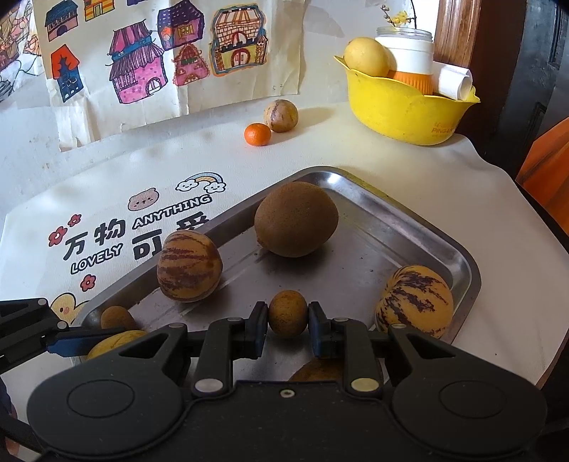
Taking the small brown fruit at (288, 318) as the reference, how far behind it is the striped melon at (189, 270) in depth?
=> approximately 3.4cm
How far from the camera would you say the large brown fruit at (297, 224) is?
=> approximately 19.2cm
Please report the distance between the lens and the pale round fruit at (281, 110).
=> approximately 33.0cm
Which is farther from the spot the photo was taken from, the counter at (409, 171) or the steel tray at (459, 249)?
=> the counter
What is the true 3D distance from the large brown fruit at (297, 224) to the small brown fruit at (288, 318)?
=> approximately 8.2cm
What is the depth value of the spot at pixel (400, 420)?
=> approximately 4.3cm
